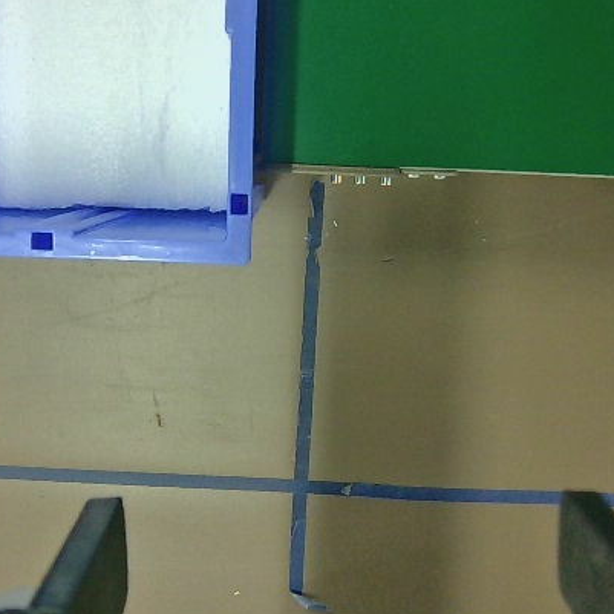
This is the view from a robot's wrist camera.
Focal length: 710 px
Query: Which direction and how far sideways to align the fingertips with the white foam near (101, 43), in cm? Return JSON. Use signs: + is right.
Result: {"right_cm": -12.4}
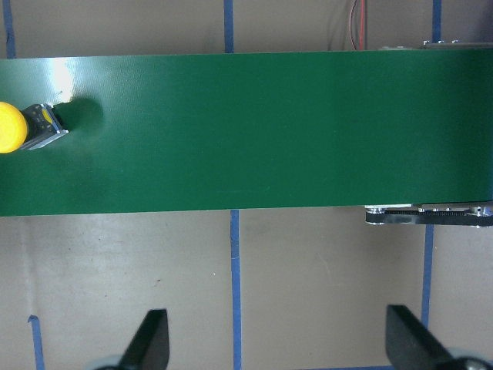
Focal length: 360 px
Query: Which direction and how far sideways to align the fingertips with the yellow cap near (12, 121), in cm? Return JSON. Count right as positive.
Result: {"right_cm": -20.0}
